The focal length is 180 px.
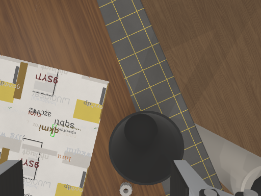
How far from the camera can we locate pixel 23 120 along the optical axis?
1.022 feet

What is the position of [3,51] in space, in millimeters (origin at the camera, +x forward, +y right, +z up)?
(305, -215, 79)

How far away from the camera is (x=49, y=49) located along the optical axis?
0.306m

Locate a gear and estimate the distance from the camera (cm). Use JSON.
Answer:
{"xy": [126, 186], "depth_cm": 31.0}

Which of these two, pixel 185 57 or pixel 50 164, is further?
pixel 185 57

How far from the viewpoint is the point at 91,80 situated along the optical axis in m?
0.309

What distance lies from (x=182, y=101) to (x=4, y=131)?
312 mm

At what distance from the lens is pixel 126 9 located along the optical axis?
1.000ft

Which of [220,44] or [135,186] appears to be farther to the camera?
[220,44]

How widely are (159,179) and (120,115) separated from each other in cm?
12.7

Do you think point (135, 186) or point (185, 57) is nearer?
point (135, 186)

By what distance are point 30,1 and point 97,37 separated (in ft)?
0.411

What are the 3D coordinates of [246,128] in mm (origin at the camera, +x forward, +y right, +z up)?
(933, 596, -159)

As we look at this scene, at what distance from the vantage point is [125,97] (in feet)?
1.023

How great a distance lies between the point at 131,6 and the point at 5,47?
223mm

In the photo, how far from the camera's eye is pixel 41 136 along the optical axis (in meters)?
0.313

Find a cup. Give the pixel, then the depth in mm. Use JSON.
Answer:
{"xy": [145, 147], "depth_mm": 307}

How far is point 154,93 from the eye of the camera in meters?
0.313

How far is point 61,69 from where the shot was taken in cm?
30.8
